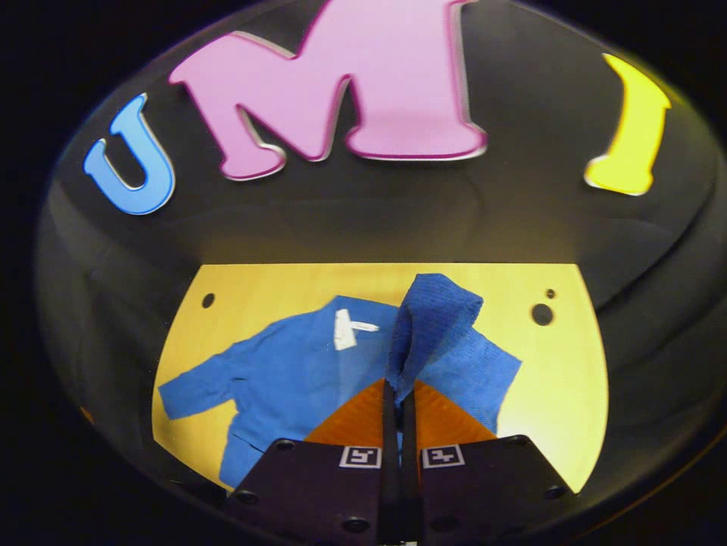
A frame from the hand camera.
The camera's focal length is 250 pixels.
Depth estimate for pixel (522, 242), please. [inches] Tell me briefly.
The range from the camera to pixel (522, 242) is 15.6 in.
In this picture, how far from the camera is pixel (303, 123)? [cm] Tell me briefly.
The camera sees pixel (303, 123) at a depth of 22.3 cm.
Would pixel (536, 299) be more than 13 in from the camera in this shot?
Yep
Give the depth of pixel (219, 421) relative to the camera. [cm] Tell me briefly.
Seen from the camera, pixel (219, 421) lies at a depth of 38.3 cm.
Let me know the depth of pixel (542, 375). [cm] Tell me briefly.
From the viewpoint of this photo, pixel (542, 375) is 31.3 cm away.
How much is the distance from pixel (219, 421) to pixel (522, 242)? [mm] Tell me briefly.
In the real scene, pixel (219, 421) and pixel (522, 242) are separated by 788 mm, point to point.
